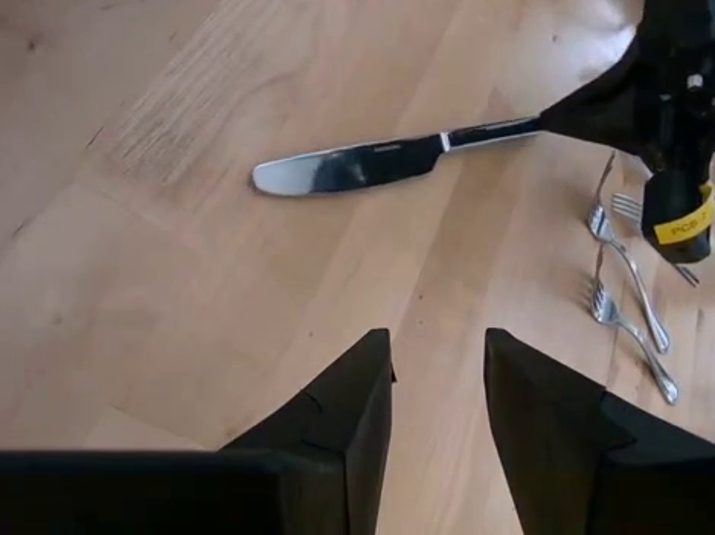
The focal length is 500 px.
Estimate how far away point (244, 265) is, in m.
0.185
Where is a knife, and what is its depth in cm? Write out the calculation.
Pixel: (375, 163)
Edge pixels: (395, 140), (401, 179)
Apparent span = √((401 − 395)² + (179 − 140)²) = 39 px
Physical span ≈ 1.9 cm
Distance = focal length × physical span ÷ apparent span = 500 × 1.9 ÷ 39 = 24.4 cm
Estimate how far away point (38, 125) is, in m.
0.148
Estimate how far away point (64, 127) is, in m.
0.153
